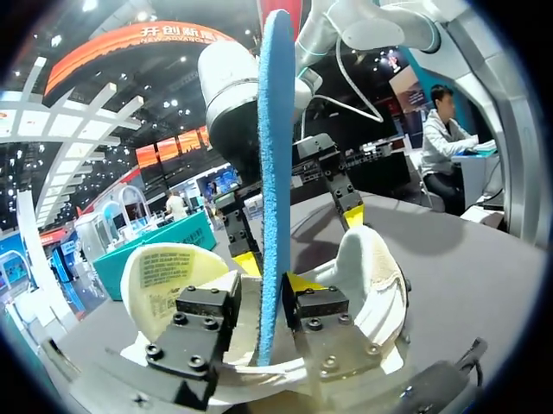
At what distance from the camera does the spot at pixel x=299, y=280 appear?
3.7 in.

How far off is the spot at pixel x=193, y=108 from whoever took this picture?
204.0 in.

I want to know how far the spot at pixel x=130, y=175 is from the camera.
192.6 in.

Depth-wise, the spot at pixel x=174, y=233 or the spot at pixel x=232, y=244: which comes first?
The spot at pixel x=232, y=244.

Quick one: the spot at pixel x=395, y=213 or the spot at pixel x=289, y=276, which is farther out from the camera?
The spot at pixel x=395, y=213.

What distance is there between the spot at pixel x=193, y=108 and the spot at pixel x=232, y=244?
259.3 in.

